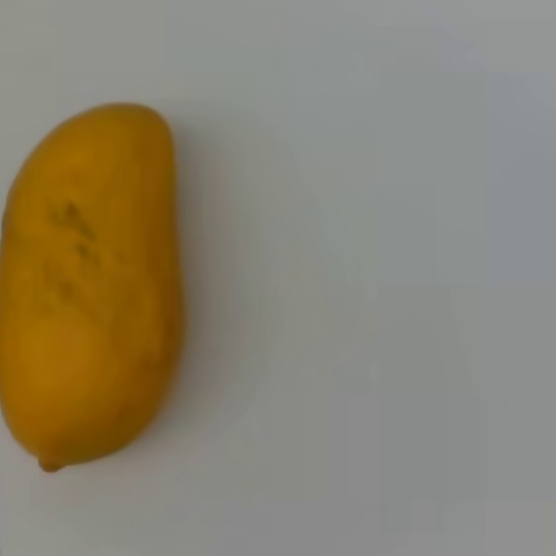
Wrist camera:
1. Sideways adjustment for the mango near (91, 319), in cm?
left by 5.9 cm
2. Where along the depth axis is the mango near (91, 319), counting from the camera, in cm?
around 30.9 cm
